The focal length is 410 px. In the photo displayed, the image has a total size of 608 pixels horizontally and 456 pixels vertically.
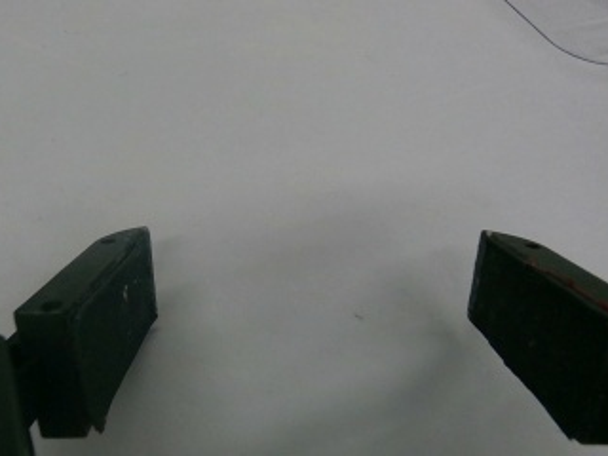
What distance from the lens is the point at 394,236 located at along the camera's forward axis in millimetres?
149

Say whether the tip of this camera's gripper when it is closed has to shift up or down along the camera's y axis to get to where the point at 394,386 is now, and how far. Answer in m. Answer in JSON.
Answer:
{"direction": "down", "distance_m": 0.041}

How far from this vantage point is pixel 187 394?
0.374 ft

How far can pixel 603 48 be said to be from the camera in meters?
0.23

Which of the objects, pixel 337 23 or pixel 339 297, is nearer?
pixel 339 297

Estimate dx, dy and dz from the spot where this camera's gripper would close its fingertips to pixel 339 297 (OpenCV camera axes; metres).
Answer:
(0.011, 0.015, 0.023)

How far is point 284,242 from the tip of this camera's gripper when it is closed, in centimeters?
2.8

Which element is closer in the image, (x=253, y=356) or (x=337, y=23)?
(x=253, y=356)

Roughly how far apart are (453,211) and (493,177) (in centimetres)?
2.6

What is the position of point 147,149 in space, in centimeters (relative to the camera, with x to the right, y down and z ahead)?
(-5.8, -2.9, 14.8)

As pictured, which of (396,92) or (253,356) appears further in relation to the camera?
(396,92)

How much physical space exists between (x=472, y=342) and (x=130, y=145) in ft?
0.44

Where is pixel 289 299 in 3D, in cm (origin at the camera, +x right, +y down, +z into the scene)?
(-0.5, 2.3, 13.4)

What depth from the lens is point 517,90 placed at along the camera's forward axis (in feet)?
0.64

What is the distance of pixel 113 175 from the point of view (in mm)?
141

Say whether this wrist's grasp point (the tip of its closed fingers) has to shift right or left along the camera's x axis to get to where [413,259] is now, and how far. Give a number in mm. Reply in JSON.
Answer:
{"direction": "right", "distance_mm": 37}

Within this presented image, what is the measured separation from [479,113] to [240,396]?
151 mm

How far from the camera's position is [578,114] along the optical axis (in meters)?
0.19

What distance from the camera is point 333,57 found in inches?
7.28

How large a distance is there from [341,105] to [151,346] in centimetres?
11.8

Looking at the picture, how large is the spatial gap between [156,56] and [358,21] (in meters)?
0.10

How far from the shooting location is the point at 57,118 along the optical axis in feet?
0.48

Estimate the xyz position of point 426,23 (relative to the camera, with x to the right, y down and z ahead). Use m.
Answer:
(0.060, -0.101, 0.208)

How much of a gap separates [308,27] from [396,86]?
50 millimetres

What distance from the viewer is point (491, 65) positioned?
20.0cm
